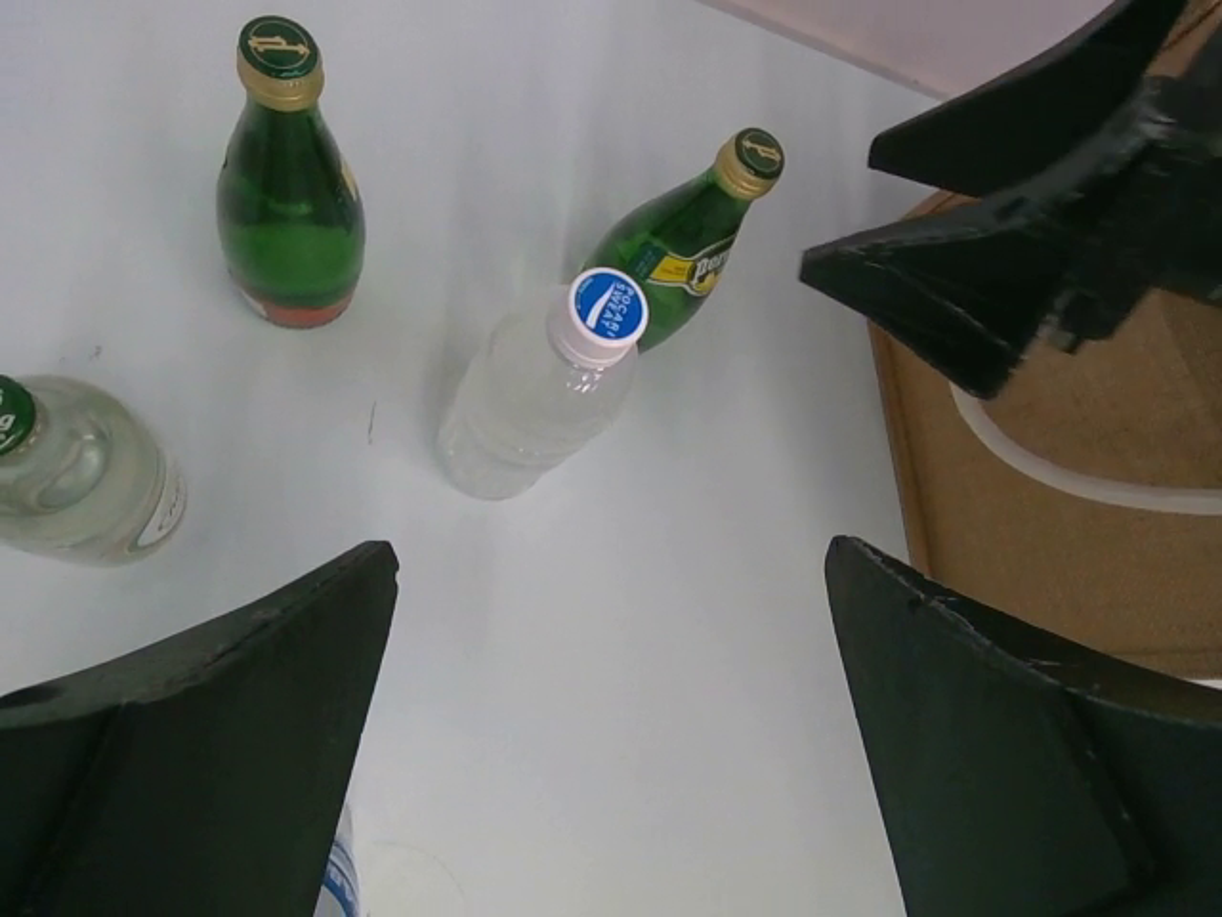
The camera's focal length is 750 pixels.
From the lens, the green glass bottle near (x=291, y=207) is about 31 cm away.
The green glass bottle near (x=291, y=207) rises 18 cm from the table.
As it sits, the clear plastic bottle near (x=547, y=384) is 20 cm tall.
